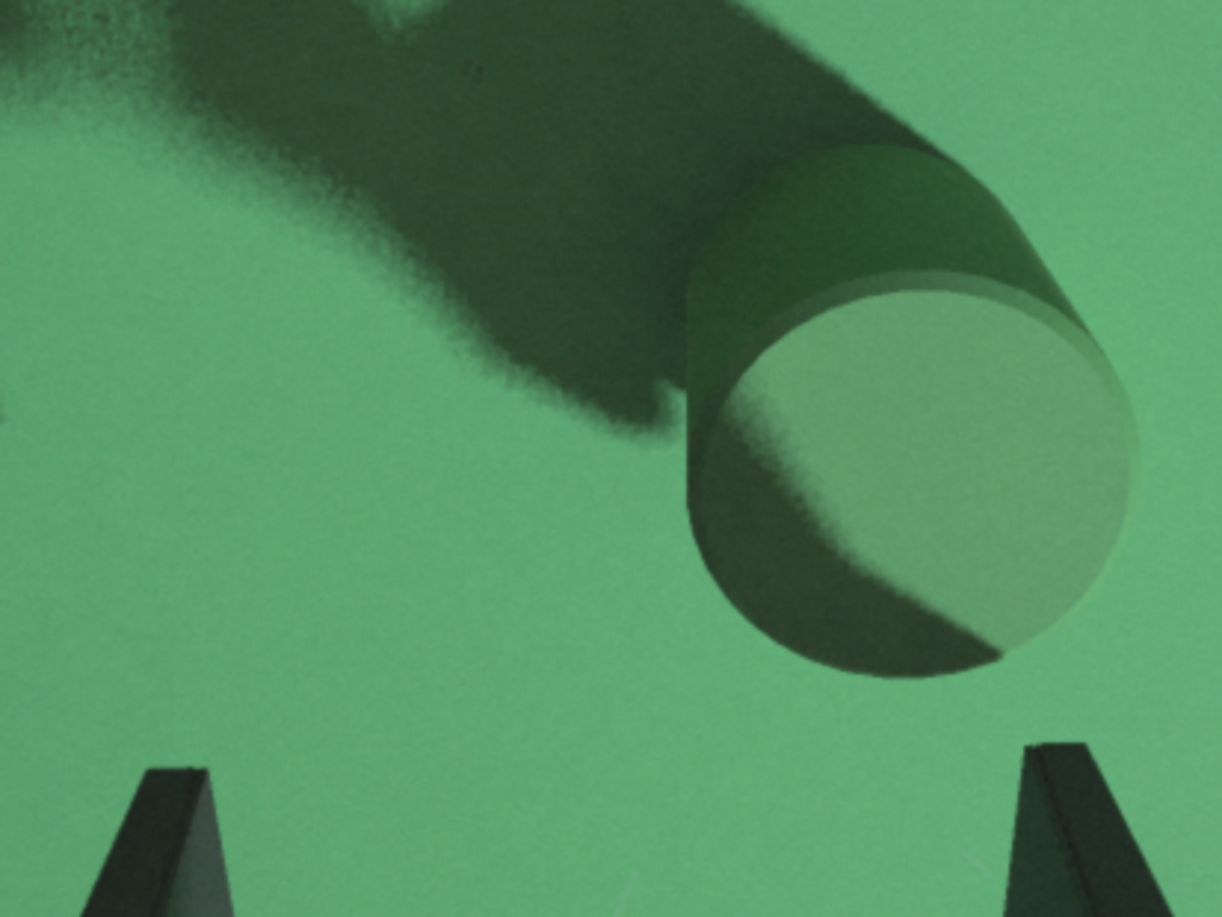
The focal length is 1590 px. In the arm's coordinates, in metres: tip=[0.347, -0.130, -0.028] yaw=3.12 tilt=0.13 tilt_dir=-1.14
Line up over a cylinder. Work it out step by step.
Cylinder: at (898, 421)
Spot straight below the gripper: (636, 549)
Offset right in the image ≈ 0.025 m
Offset up in the image ≈ 0.040 m
Image right, in the arm's axes = (cos(yaw), sin(yaw)) = (cos(3.12), sin(3.12)) = (-1.000, 0.022)
Image up, in the arm's axes = (-sin(yaw), cos(yaw)) = (-0.022, -1.000)
Move = offset right * image right + offset up * image up = 0.025 * (-1.000, 0.022) + 0.040 * (-0.022, -1.000) = (-0.026, -0.039) m
Goal = tip + move = (0.347, -0.130) + (-0.026, -0.039) = (0.321, -0.169) m
Length of the move = sqrt((-0.026)^2 + (-0.039)^2) = 0.047 m
Already lined up (within 0.02 m)? 0.047 >= 0.02, so no
